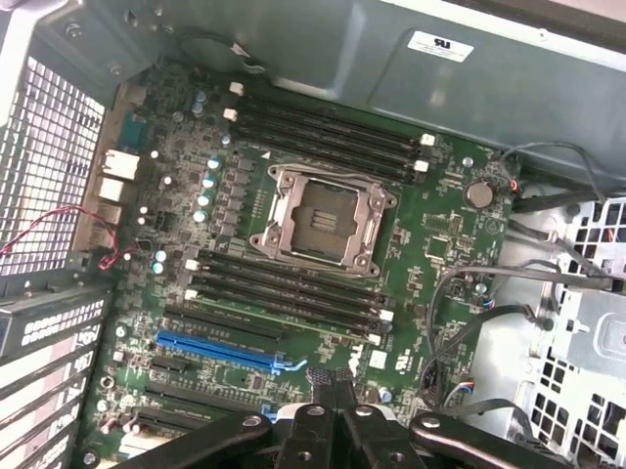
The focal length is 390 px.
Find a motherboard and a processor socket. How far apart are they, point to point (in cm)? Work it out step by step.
Motherboard: pixel (296, 224), depth ~ 30.0 cm
Processor socket: pixel (325, 214), depth ~ 30.2 cm
Difference in the image plane ~ 2.3 cm
Depth difference = 30.2 - 30.0 = 0.2 cm
Distance = sqrt(difference in the image plane**2 + depth difference**2) = sqrt(2.3**2 + 0.2**2) = 2.3 cm
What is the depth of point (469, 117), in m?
0.27
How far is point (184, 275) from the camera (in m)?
0.28
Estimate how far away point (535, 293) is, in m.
0.32
